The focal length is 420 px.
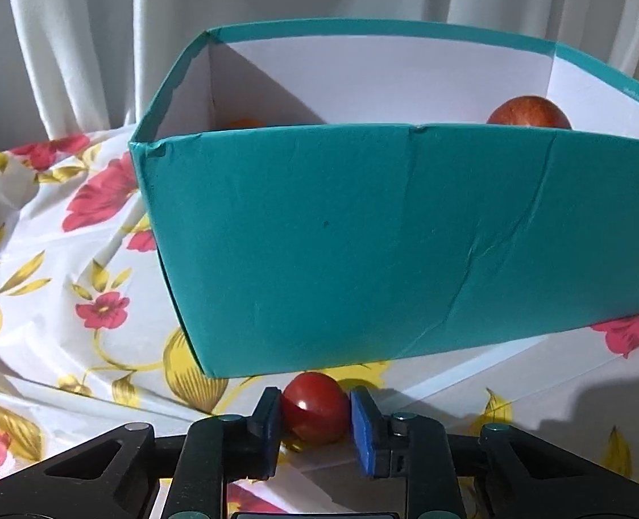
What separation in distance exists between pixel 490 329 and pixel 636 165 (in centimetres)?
9.7

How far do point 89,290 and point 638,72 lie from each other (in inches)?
31.44

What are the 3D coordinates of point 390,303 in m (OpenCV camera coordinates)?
(0.026, 0.016, 0.156)

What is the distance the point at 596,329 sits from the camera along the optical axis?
0.632ft

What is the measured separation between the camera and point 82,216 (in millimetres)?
278

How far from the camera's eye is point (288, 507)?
0.427 ft

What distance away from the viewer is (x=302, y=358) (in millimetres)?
172

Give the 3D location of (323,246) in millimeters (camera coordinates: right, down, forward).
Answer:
(1, -4, 134)

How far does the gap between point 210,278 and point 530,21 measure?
0.527m

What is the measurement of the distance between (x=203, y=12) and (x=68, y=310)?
0.967 feet

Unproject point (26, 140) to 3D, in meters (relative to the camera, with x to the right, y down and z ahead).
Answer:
(-0.309, -0.134, 0.362)

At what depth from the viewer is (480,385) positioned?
17.2 cm

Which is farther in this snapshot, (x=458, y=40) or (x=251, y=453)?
(x=458, y=40)

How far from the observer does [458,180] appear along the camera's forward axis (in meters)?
0.123

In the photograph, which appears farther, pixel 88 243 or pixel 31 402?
pixel 88 243

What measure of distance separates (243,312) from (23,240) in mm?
225

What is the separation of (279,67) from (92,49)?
0.624ft

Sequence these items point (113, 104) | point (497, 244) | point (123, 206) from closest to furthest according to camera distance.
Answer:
point (497, 244), point (123, 206), point (113, 104)

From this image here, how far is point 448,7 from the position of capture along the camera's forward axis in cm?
42.0

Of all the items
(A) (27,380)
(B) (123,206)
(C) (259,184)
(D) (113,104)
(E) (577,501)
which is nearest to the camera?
(E) (577,501)

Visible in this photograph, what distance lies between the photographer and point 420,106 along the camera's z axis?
1.047 ft

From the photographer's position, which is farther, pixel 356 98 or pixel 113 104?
pixel 113 104

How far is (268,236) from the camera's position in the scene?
0.129 metres
